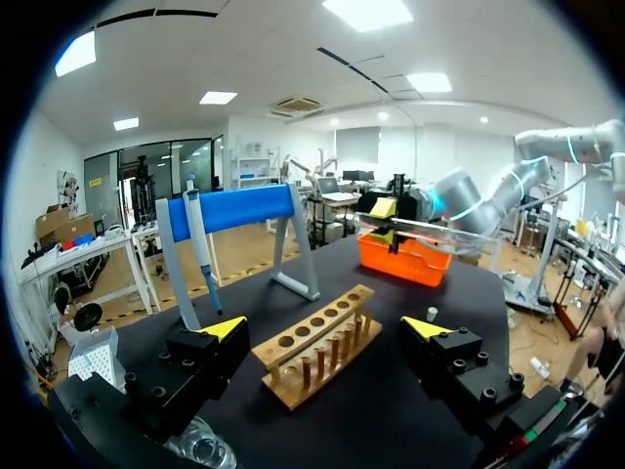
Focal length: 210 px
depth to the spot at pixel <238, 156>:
410 cm
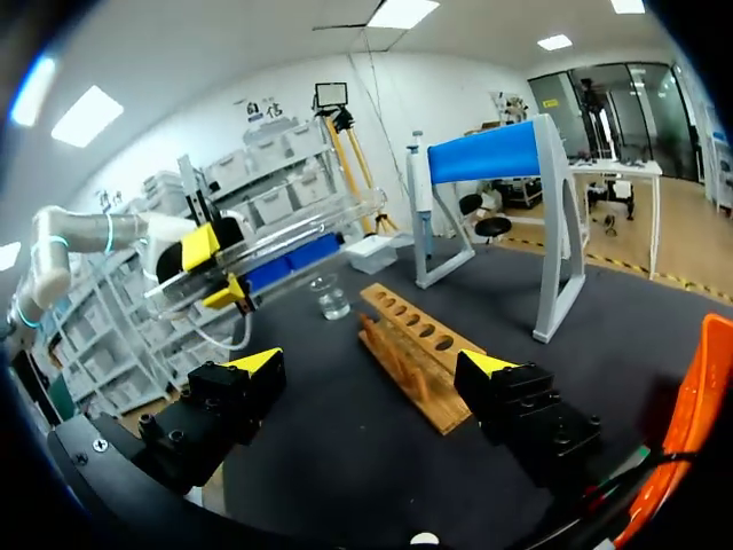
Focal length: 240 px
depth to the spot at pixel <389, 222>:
221 cm
